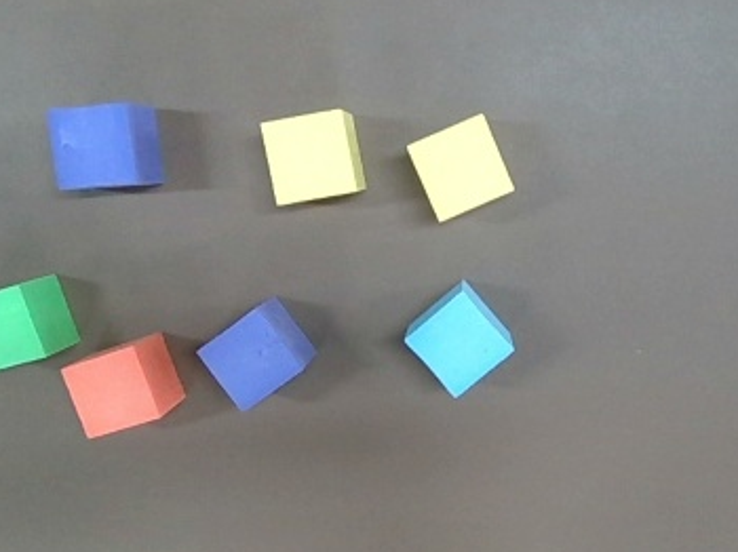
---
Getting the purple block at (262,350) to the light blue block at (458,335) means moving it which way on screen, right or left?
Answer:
right
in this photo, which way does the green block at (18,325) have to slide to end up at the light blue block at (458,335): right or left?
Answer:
right
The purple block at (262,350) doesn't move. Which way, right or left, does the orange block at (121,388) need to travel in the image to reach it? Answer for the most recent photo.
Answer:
right
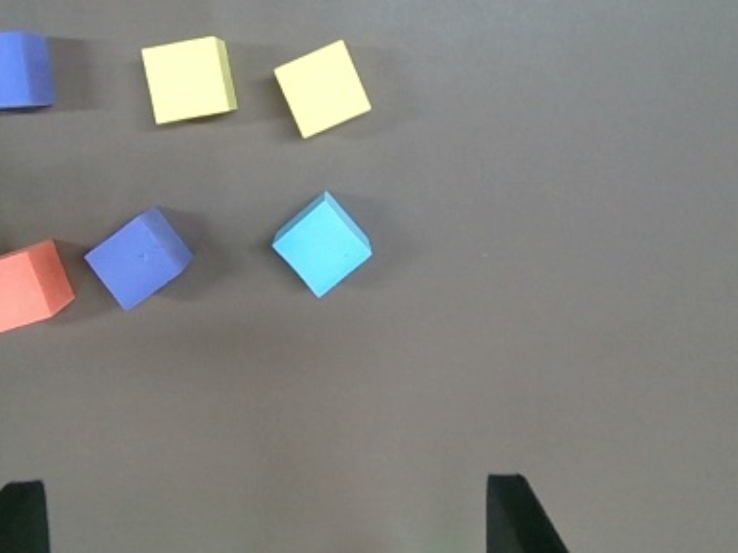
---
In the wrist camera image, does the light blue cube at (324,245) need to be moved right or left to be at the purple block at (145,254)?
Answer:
left
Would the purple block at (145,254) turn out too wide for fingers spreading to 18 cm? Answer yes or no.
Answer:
No.
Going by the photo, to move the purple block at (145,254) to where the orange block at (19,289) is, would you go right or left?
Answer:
left
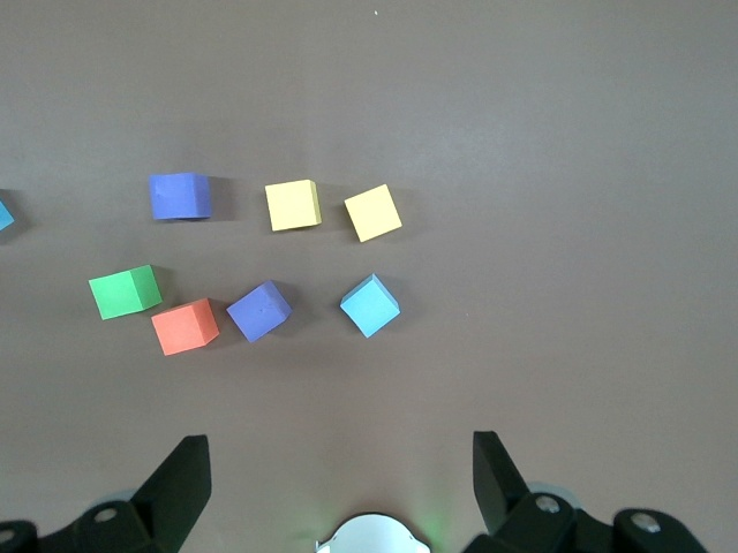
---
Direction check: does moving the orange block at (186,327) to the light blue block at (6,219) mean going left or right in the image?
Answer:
left
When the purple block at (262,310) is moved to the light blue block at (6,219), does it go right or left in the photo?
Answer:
left
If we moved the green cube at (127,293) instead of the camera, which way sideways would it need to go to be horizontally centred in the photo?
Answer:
right
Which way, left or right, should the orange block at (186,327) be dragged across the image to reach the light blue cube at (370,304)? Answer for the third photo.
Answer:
right
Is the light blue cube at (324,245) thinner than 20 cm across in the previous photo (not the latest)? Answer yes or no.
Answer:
Yes.
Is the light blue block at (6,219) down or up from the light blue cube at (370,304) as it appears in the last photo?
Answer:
up
